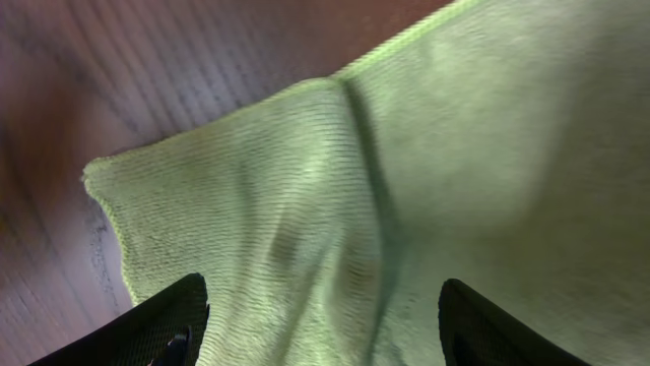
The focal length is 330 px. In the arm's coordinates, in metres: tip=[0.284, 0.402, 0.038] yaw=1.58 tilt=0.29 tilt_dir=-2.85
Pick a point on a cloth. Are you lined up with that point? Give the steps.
Cloth: pixel (437, 166)
Where the gripper would land: (331, 243)
Offset right in the image ≈ 0.042 m
Offset up in the image ≈ 0.035 m
Image right, in the arm's axes = (cos(yaw), sin(yaw)) = (cos(1.58), sin(1.58)) = (-0.009, 1.000)
Image up, in the arm's axes = (-sin(yaw), cos(yaw)) = (-1.000, -0.009)
Move = offset right * image right + offset up * image up = 0.042 * (-0.009, 1.000) + 0.035 * (-1.000, -0.009) = (-0.035, 0.042) m
Goal = tip + move = (0.284, 0.402) + (-0.035, 0.042) = (0.249, 0.444) m
Distance to move = sqrt((-0.035)^2 + 0.042^2) = 0.055 m
Lined up (within 0.02 m)? 0.055 >= 0.02, so no
